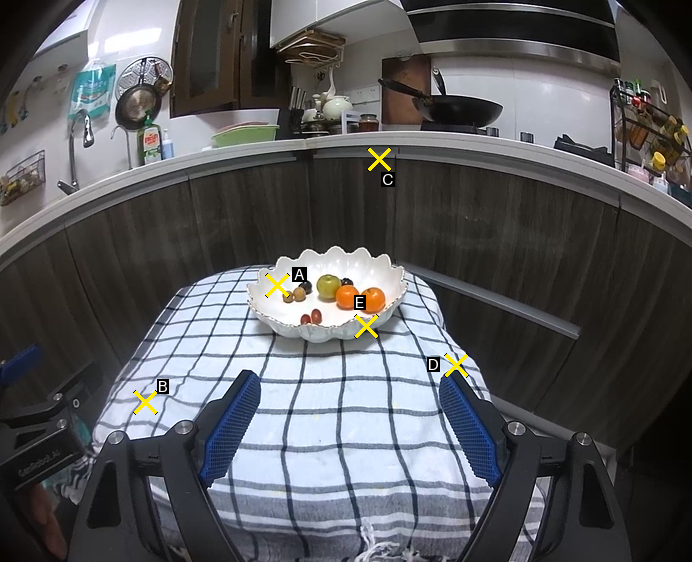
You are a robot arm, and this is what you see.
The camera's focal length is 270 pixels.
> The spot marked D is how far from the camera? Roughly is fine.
35 cm
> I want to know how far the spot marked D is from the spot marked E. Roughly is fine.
14 cm
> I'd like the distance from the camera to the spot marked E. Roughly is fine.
39 cm
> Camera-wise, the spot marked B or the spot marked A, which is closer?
the spot marked B
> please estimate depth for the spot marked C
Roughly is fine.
69 cm
